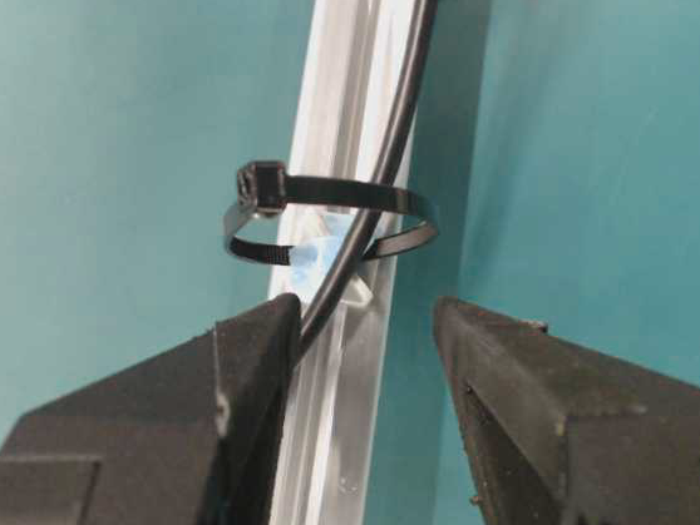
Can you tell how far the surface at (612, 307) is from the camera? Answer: The surface at (612, 307) has a depth from the camera of 23.0 cm.
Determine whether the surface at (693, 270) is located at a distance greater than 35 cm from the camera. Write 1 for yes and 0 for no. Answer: 0
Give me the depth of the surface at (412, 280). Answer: From the lens, the surface at (412, 280) is about 22.6 cm away.
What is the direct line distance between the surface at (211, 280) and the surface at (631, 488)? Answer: Measured in 3D, the distance from the surface at (211, 280) to the surface at (631, 488) is 16.2 cm.
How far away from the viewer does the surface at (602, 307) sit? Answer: Relative to the camera, the surface at (602, 307) sits at a depth of 23.0 cm.
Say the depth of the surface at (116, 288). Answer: In camera coordinates, the surface at (116, 288) has a depth of 21.7 cm.
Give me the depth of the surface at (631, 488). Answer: The depth of the surface at (631, 488) is 7.1 cm.
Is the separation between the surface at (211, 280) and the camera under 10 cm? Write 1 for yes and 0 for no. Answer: 0
